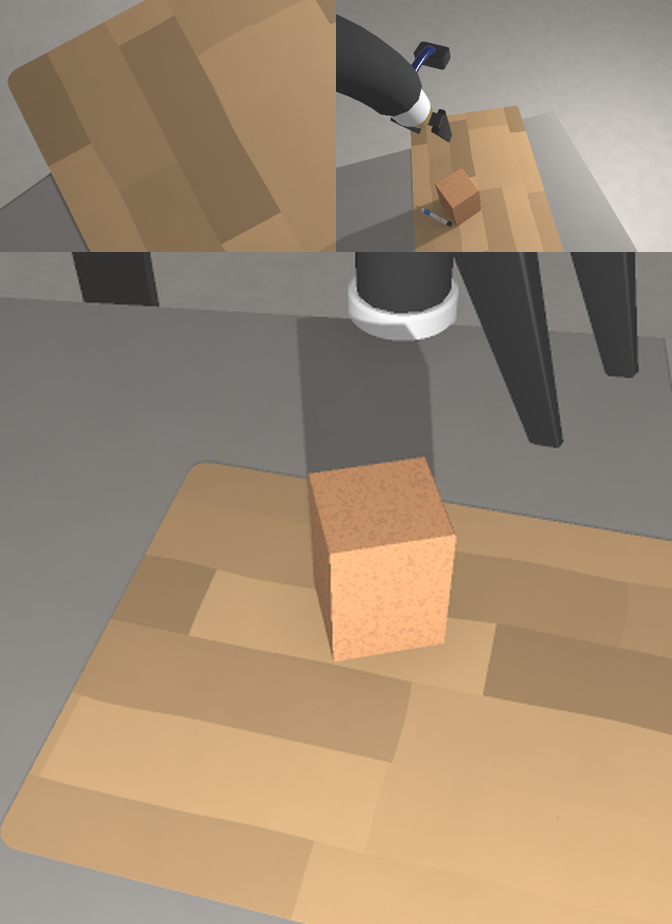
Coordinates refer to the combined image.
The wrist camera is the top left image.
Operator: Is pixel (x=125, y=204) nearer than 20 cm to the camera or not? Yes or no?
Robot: No.
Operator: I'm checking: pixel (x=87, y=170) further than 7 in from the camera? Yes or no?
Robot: Yes.
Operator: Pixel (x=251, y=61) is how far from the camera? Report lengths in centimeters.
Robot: I'd say 32.4 cm.
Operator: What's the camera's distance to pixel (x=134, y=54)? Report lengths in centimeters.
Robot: It's about 33.2 cm away.
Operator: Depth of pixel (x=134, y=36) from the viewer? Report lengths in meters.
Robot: Depth: 0.334 m.
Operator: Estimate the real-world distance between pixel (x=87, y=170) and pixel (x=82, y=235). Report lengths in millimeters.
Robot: It's about 53 mm.
